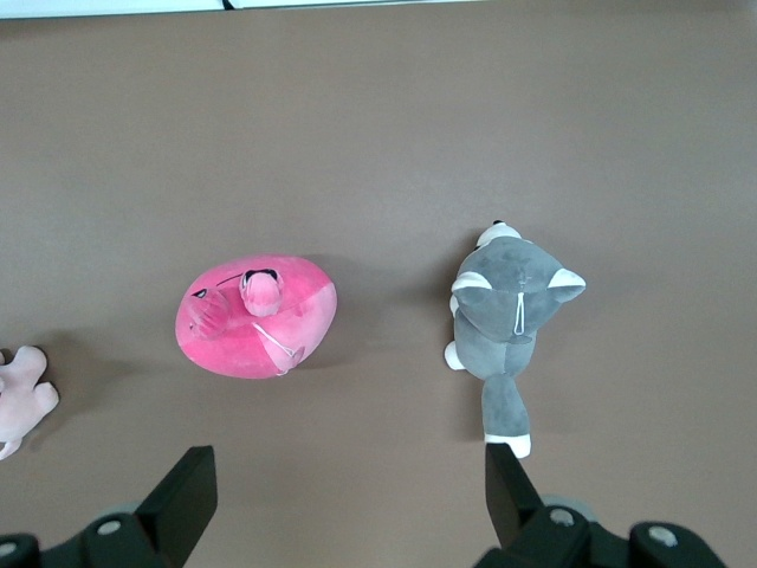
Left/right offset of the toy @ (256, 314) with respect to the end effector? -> Left by 10.7 cm
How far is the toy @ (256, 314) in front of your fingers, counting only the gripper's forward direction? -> Around 27.9 cm
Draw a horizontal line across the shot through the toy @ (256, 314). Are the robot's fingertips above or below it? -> Below
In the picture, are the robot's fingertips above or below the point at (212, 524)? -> Above
